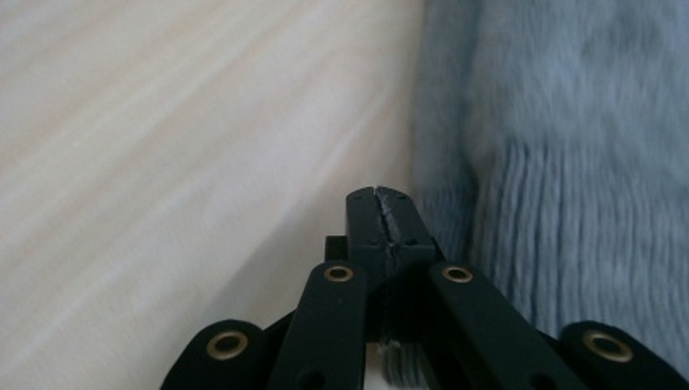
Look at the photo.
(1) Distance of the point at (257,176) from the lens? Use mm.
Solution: 137mm.
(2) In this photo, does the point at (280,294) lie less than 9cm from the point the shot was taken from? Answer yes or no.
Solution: No
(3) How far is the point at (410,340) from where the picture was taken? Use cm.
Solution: 8.3cm from the camera.
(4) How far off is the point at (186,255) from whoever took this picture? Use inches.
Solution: It's 4.8in away.
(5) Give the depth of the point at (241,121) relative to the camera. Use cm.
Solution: It's about 14.4cm away.
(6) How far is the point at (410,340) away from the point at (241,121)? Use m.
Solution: The distance is about 0.106m.
